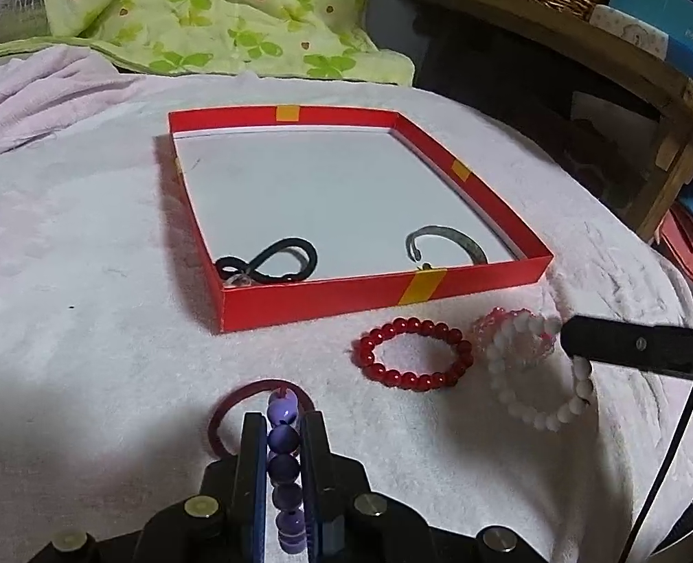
What is the depth value of the spot at (152,112)?
Options: 45.0cm | 32.0cm
Answer:
45.0cm
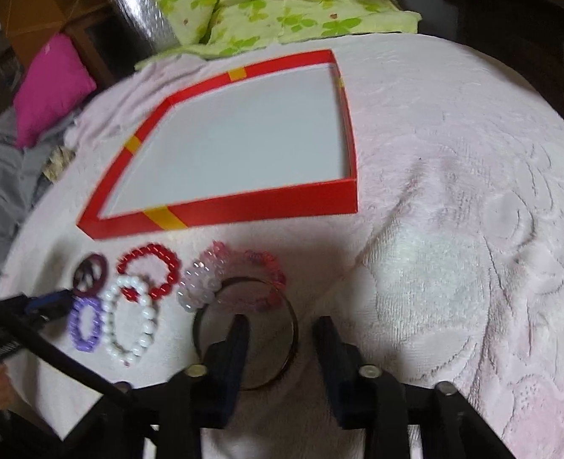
What is the depth value of the spot at (251,111)?
Options: 26.6cm | 44.4cm
Answer:
26.6cm
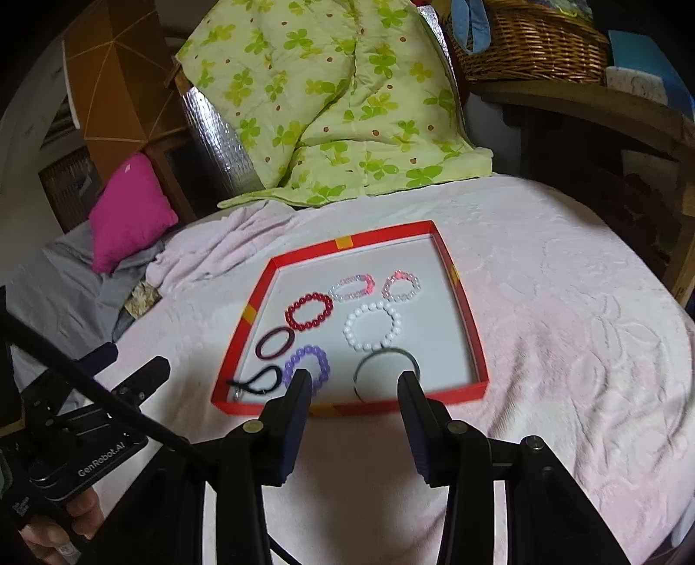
What is the depth value of the spot at (339,447)?
Options: 9.9cm | 20.3cm
Answer:
20.3cm
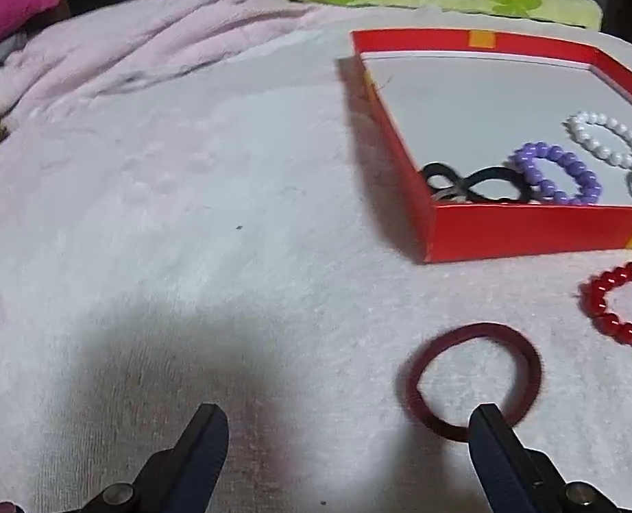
What is the depth value of the towel near (139,242)?
Options: 14.2cm | 6.4cm | 21.2cm | 9.5cm
Answer:
21.2cm
